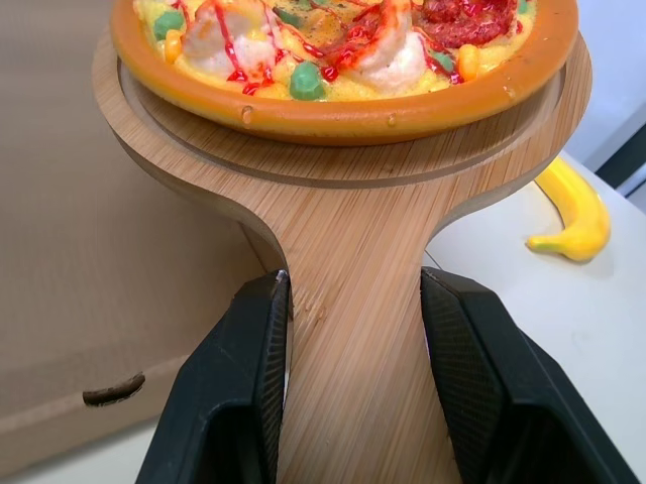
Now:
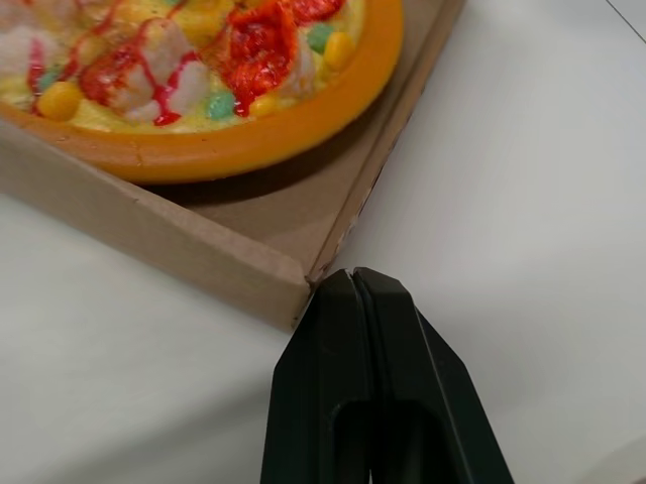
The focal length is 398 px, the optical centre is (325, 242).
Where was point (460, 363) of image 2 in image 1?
on the gripper
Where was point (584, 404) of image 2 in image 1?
out of view
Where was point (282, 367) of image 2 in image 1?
on the gripper
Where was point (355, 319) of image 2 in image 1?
on the gripper
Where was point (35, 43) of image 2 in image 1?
out of view
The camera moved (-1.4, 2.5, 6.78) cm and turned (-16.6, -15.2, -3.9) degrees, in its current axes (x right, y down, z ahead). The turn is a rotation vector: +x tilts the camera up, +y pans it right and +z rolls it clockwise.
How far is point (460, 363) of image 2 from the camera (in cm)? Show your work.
In image 1: it moves with the camera, so can't triangulate
Depth: about 6.7 cm
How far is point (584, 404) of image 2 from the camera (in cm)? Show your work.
In image 1: out of view, so can't triangulate
Depth: about 11.3 cm
